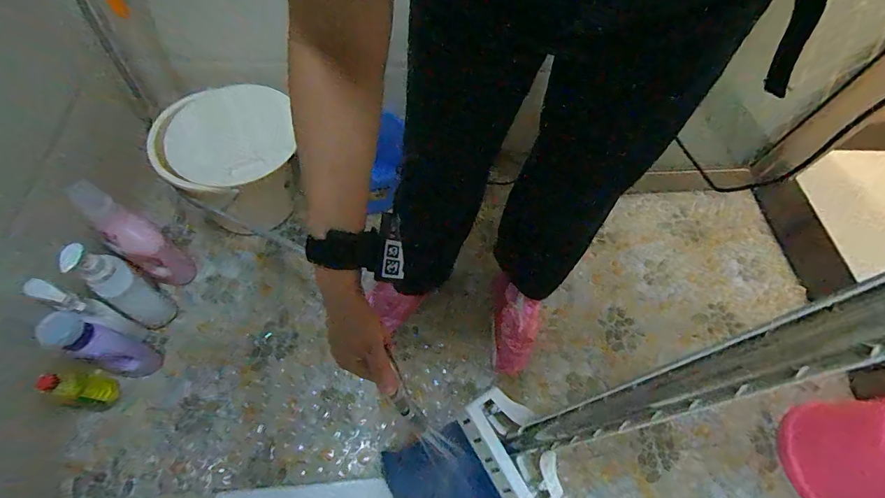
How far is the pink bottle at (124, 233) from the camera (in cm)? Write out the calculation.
Opposite edges: (67, 188), (195, 278)
True span ≈ 33.6 cm
Span in the image = √((195 − 67)² + (278 − 188)²) = 156 px
Focal length ≈ 410 px
Depth = focal length × true span / span in the image = 410 × 33.6 / 156 = 88.3 cm
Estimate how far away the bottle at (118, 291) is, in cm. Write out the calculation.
Opposite edges: (64, 246), (171, 321)
True span ≈ 27.2 cm
Span in the image = √((171 − 64)² + (321 − 246)²) = 131 px
Depth = focal length × true span / span in the image = 410 × 27.2 / 131 = 85.1 cm
